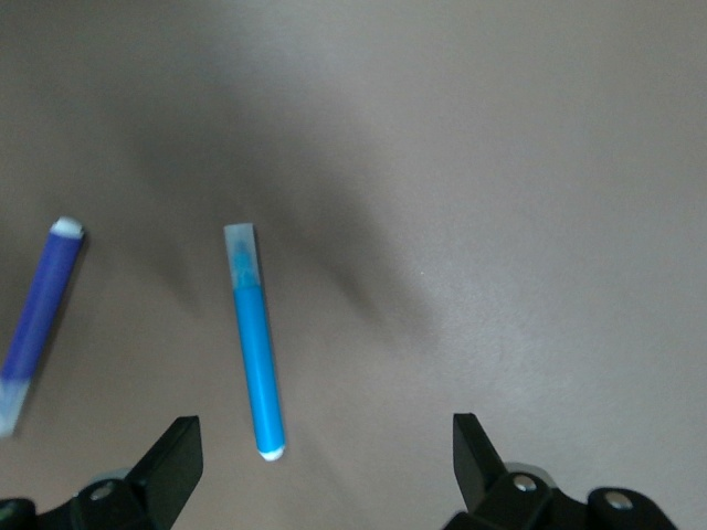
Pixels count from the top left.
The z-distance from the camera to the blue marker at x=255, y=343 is 23 centimetres.
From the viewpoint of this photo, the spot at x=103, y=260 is 24 centimetres away.
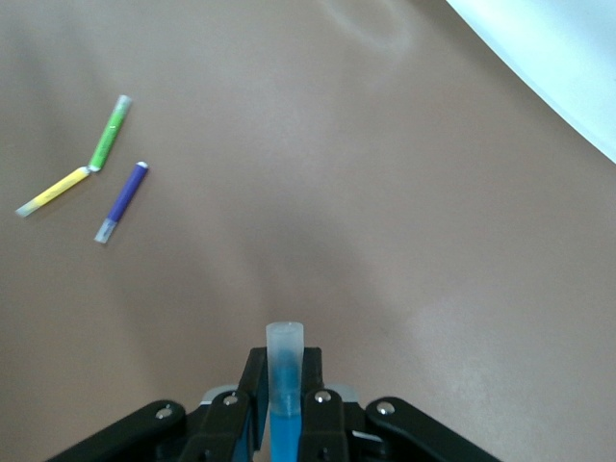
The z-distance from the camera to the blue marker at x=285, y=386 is 14 centimetres.
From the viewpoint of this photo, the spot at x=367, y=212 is 46 centimetres away.
